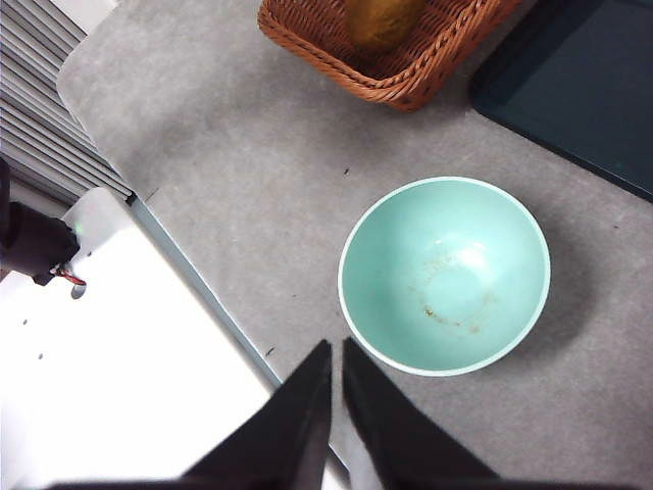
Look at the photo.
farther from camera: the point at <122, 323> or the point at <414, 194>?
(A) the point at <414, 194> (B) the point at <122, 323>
B
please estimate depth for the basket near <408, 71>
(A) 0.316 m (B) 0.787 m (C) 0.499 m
A
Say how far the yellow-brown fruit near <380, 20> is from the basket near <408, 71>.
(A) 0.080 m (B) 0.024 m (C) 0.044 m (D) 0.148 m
A
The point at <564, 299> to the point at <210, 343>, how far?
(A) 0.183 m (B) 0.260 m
B
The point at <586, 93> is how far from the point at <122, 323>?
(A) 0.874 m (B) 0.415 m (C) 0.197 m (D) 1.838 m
B
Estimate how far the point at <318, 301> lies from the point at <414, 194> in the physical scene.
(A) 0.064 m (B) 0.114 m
B
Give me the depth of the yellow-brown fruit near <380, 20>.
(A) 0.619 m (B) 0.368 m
B
